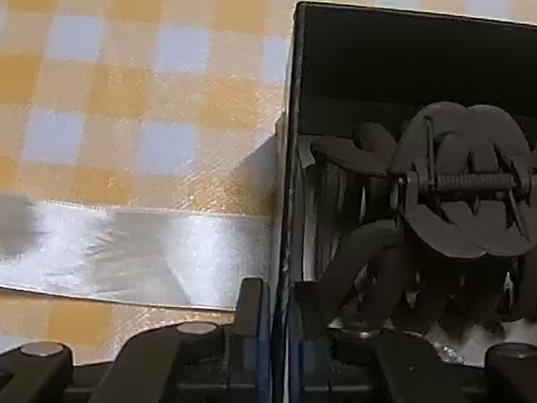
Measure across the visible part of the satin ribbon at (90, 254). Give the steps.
Actual size ~ 3.1 cm
Edge pixels: (86, 301), (96, 206)
Size in pixels = sqrt((96 - 86)**2 + (301 - 206)**2) = 96 px
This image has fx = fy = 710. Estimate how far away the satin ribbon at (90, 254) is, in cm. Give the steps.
Depth = focal length * actual size / size in pixels = 710 * 3.1 / 96 = 22.9 cm
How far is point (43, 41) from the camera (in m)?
0.25
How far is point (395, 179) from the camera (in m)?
0.19
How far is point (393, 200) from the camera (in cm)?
18.9
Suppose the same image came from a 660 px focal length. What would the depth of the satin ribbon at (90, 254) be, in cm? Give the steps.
Depth = focal length * actual size / size in pixels = 660 * 3.1 / 96 = 21.3 cm
